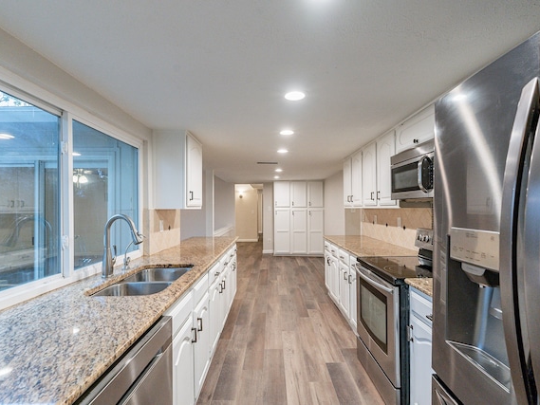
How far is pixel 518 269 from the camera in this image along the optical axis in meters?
0.57

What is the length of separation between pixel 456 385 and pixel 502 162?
0.72m

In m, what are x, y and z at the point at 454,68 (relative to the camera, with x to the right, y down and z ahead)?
(1.11, -0.80, 1.63)

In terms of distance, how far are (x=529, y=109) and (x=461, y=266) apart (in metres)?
0.48

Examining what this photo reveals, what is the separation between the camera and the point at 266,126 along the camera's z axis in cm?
273

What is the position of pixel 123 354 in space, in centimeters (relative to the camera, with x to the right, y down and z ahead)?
(-55, 57, 101)

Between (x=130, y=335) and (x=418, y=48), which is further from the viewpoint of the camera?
(x=418, y=48)

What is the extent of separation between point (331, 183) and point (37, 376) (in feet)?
22.5

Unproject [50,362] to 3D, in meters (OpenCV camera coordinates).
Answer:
(-0.70, 0.51, 0.86)

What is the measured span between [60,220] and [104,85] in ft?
3.10

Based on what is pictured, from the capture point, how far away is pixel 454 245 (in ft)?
2.73

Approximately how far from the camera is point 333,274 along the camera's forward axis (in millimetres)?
3777

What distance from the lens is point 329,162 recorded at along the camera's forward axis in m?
4.88

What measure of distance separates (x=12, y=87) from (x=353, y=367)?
3054 mm

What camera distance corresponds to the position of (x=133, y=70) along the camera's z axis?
1609 millimetres

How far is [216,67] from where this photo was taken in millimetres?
1576

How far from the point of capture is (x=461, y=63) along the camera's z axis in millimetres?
1562

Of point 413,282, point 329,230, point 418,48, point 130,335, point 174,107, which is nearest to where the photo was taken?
point 130,335

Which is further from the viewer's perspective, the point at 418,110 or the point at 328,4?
the point at 418,110

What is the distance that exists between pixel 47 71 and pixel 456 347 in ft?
7.57

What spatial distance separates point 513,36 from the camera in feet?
4.34

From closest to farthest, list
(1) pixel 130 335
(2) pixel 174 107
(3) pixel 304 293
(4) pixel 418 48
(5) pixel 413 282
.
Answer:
1. (1) pixel 130 335
2. (4) pixel 418 48
3. (5) pixel 413 282
4. (2) pixel 174 107
5. (3) pixel 304 293

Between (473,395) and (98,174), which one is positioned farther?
(98,174)
